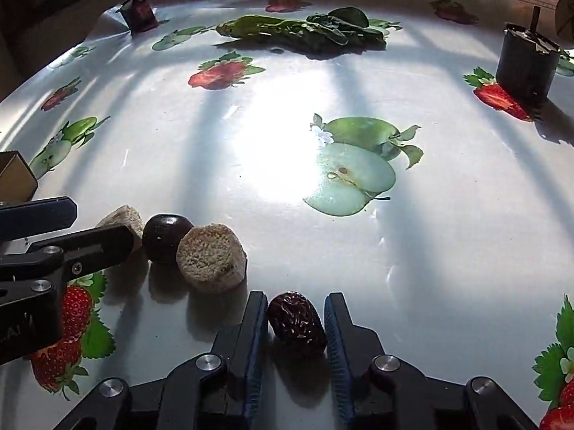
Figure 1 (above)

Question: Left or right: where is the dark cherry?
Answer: Left.

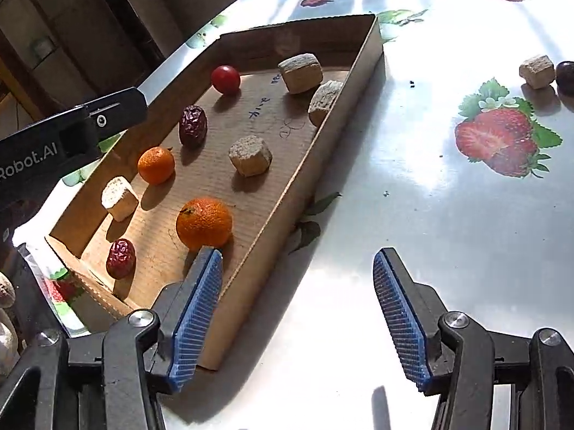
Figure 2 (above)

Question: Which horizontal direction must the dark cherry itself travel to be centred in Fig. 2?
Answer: Left.

